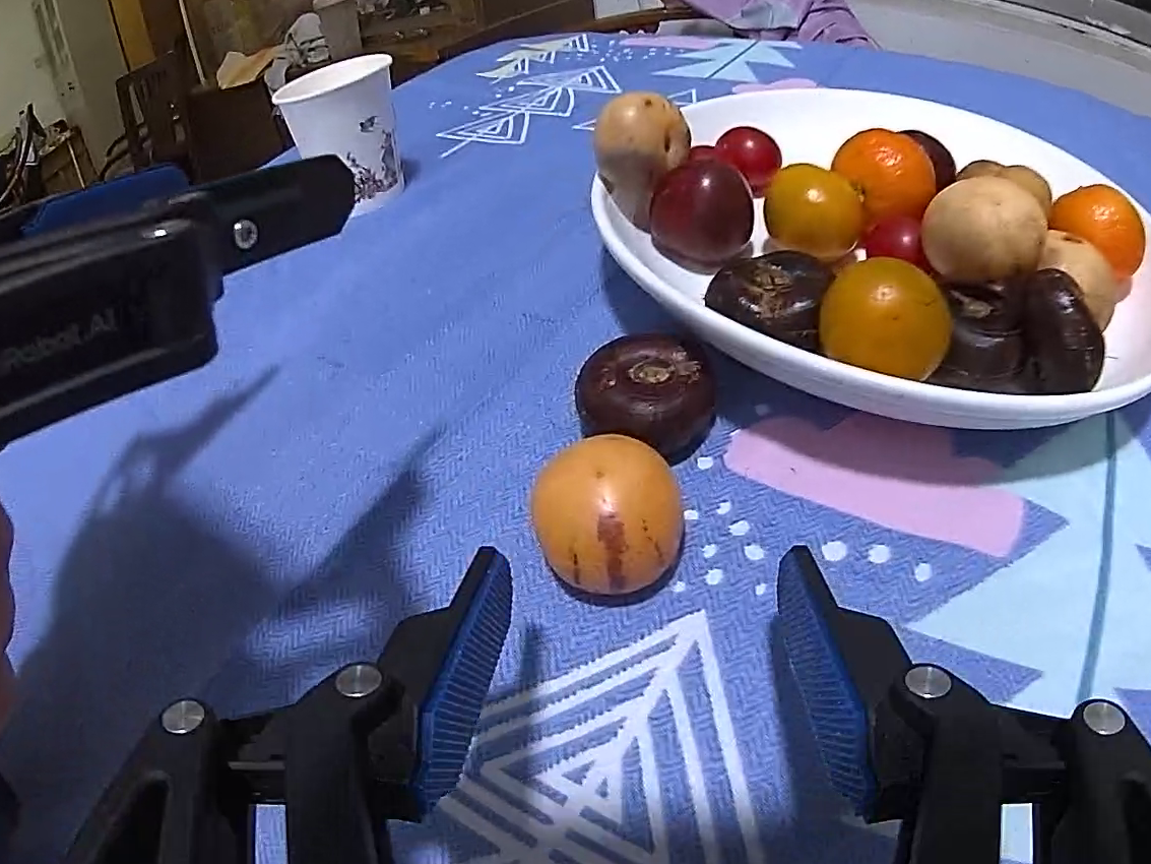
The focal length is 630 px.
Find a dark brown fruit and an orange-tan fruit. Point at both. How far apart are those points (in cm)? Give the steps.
Dark brown fruit: pixel (643, 390), depth ~ 17.6 cm
Orange-tan fruit: pixel (606, 516), depth ~ 14.0 cm
Gap in the image plane ~ 3.0 cm
Depth gap = 17.6 - 14.0 = 3.6 cm
Total distance = sqrt(gap in the image plane**2 + depth gap**2) = sqrt(3.0**2 + 3.6**2) = 4.7 cm
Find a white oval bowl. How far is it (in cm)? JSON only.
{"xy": [846, 115], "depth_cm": 31.0}
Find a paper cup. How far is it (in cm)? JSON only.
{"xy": [342, 126], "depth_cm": 28.4}
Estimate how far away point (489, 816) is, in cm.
11.5
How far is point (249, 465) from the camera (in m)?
0.19
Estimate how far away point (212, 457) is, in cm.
19.7
